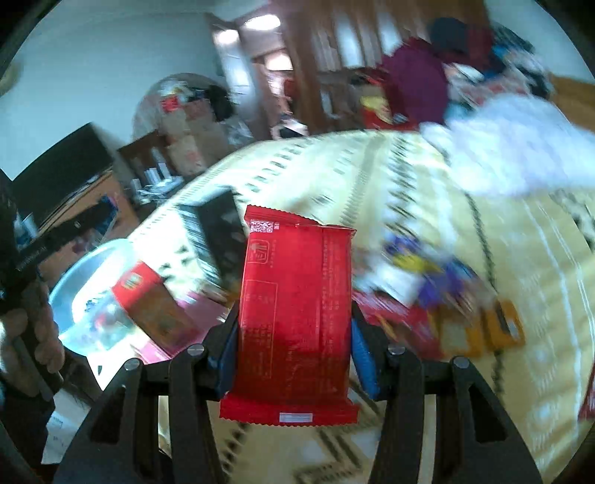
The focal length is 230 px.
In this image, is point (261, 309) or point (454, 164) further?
point (454, 164)

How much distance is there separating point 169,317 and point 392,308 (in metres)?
0.334

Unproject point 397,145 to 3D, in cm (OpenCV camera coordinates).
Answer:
(44.7, -45.1, 87.1)

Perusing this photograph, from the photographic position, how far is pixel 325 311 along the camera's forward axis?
10.0 centimetres

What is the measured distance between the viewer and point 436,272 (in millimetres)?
341

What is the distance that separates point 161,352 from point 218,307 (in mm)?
144

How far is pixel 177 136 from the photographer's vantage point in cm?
151.9

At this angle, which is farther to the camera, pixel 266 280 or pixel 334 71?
pixel 334 71

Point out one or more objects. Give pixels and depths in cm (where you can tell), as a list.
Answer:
- black box (212, 238): 37.8 cm
- flat red snack packet (294, 309): 9.9 cm
- pale blue basin (86, 298)

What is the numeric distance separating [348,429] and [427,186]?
634 millimetres

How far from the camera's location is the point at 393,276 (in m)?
0.365

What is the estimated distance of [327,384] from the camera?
87 millimetres

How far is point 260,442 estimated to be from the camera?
208 mm

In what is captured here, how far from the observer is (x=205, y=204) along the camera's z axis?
35.6cm

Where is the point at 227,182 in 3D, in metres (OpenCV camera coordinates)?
(-0.300, -0.281, 0.933)

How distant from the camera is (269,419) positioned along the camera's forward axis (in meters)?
0.077

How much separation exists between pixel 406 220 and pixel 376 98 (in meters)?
1.300

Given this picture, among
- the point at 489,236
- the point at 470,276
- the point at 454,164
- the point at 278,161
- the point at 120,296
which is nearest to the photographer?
the point at 120,296
